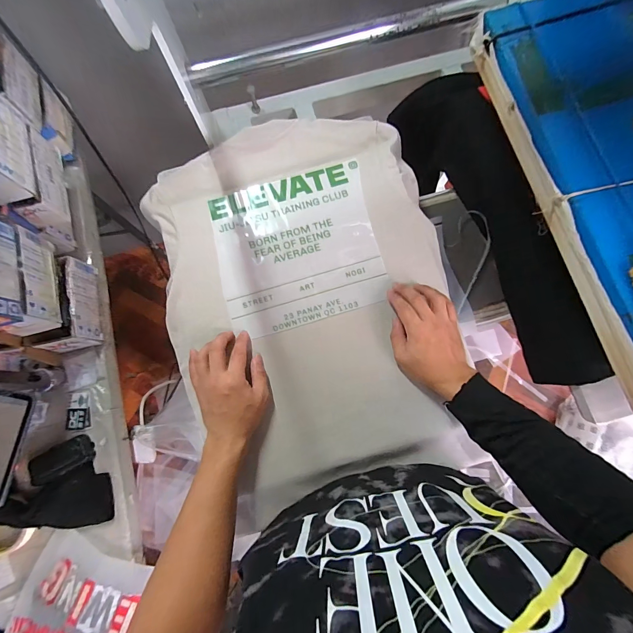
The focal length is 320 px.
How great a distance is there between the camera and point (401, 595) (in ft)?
0.694

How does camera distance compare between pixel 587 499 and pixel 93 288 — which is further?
pixel 93 288

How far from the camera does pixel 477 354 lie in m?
1.370

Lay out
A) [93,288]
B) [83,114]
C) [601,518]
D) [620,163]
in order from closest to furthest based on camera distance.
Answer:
[601,518] → [620,163] → [93,288] → [83,114]

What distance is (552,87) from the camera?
16.31 inches

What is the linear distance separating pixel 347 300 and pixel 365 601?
0.355 metres

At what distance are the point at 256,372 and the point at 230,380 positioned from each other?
0.043 m

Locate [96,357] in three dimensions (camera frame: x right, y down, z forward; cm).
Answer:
(-42.0, 7.9, 61.1)

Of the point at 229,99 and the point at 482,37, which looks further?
the point at 229,99

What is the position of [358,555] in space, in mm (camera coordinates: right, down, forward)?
(33, 191, 257)

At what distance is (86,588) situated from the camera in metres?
0.523

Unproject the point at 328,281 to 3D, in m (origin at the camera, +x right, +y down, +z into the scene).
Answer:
(0.019, -0.055, 0.501)

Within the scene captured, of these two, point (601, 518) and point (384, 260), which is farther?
point (384, 260)

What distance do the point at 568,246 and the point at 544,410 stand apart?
1.184 metres

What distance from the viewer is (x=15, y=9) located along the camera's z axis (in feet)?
1.786

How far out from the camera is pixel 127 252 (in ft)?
4.613

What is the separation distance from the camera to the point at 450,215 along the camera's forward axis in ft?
1.955

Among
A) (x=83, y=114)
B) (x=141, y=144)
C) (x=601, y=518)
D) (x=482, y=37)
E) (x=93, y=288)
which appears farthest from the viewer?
(x=141, y=144)

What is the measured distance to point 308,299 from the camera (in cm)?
49.4

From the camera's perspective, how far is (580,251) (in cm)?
40.1

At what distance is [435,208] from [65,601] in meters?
0.929

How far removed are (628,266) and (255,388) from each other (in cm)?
48.3

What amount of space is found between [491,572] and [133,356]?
1582 mm
